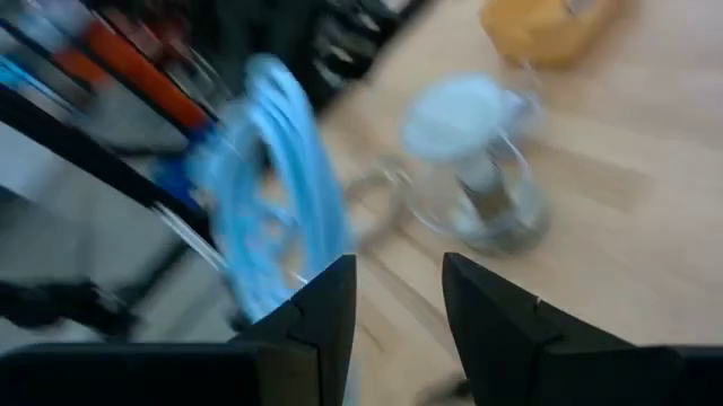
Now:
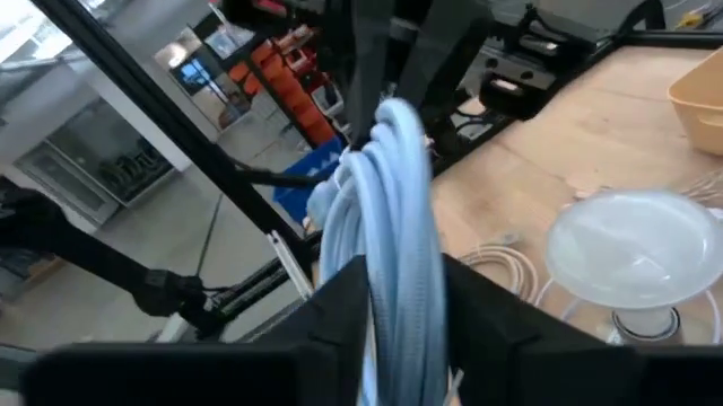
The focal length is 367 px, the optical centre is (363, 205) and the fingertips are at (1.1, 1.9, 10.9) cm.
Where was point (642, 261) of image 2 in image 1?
[460, 124]
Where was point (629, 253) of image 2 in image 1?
[453, 122]
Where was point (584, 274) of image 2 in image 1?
[424, 141]
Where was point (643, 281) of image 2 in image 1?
[462, 137]
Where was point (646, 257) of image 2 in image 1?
[463, 121]
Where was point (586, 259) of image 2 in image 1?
[425, 134]
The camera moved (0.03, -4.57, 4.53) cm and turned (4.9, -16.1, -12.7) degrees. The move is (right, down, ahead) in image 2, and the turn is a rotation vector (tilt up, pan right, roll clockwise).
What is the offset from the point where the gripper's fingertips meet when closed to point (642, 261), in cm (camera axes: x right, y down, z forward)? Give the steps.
Match in image 1: (460, 124)
Lens distortion: small
Without the rotation = (460, 124) rotated by (-4.9, 16.1, 12.7) degrees = (594, 186)
Parallax in y = 186 - 261 = -75 px
Pixels from centre = 186 - 205 = -19 px
Depth = (focal length * move down - pixels from centre * move ahead) / parallax = (367 * (-4.57) - (-19) * 4.53) / (-75) = (-1677.19 - (-86.07)) / (-75) = -1591.12 / (-75) = 21.2 cm
Right of the camera: about 16.4 cm
Down from the camera: about 3.2 cm
From the fingertips = (right, down, depth) - fingertips = (16.4, 3.2, 21.2) - (1.1, 1.9, 10.9) = (15.3, 1.3, 10.3) cm
Would closing now pinch that exact spot? no
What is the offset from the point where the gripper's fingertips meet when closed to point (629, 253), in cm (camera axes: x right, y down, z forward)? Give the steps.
Match in image 1: (453, 122)
Lens distortion: small
Without the rotation = (453, 122) rotated by (-4.9, 16.1, 12.7) degrees = (586, 182)
Parallax in y = 182 - 253 = -71 px
Pixels from centre = 182 - 205 = -23 px
Depth = (focal length * move down - pixels from centre * move ahead) / parallax = (367 * (-4.57) - (-23) * 4.53) / (-71) = (-1677.19 - (-104.19)) / (-71) = -1573 / (-71) = 22.2 cm
Right of the camera: about 16.3 cm
Down from the camera: about 2.9 cm
From the fingertips = (right, down, depth) - fingertips = (16.3, 2.9, 22.2) - (1.1, 1.9, 10.9) = (15.2, 1.0, 11.3) cm
Would closing now pinch that exact spot? no
